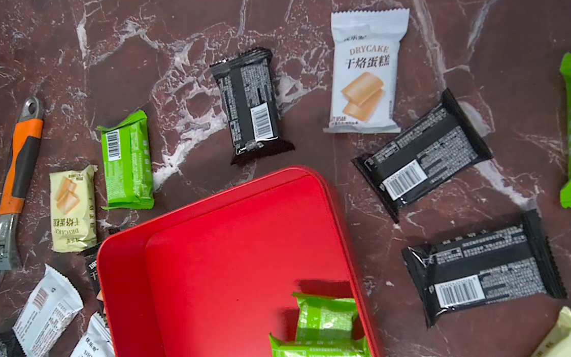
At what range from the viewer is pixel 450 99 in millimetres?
247

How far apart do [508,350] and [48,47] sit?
0.49 m

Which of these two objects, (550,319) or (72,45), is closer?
(550,319)

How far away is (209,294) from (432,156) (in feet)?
0.66

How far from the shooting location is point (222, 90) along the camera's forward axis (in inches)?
11.57

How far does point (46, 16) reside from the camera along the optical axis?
372mm

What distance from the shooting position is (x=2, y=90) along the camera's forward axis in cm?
38.0

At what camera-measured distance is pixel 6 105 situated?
37.6 centimetres

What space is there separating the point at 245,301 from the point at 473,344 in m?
0.17

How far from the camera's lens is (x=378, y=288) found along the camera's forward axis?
0.25 m

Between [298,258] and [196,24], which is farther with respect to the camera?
[196,24]

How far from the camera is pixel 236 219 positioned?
0.939 ft

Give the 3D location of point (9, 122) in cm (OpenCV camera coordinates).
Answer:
(-30.7, -5.7, 37.3)

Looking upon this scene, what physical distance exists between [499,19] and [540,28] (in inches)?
1.02

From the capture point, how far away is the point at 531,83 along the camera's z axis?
247mm

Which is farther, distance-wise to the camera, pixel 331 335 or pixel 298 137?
pixel 298 137

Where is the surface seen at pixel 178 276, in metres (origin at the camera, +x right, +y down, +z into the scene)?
(-0.095, 0.082, 0.293)

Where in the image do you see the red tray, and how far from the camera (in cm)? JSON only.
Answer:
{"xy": [211, 289], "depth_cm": 28.4}
